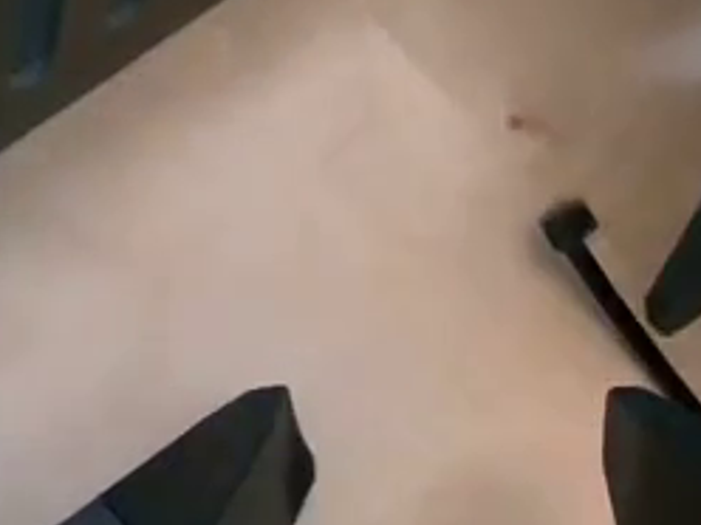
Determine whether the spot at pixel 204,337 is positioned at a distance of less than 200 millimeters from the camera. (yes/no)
yes
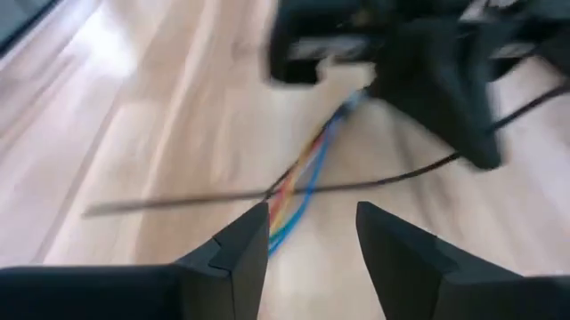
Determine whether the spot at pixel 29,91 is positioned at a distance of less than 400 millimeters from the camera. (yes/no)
yes
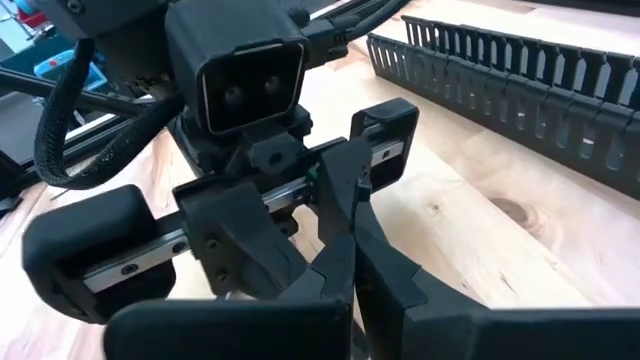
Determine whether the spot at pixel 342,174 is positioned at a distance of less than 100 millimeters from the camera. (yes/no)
no
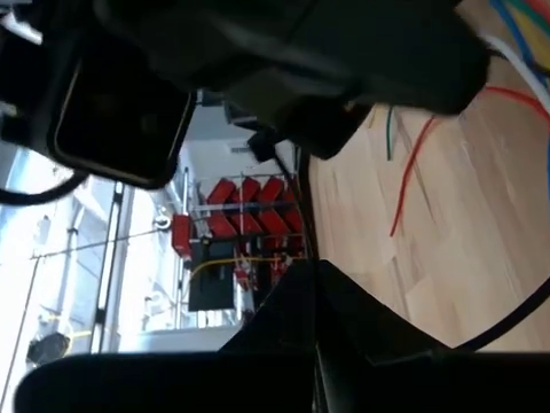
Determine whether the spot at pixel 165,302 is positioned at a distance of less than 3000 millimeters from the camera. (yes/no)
no
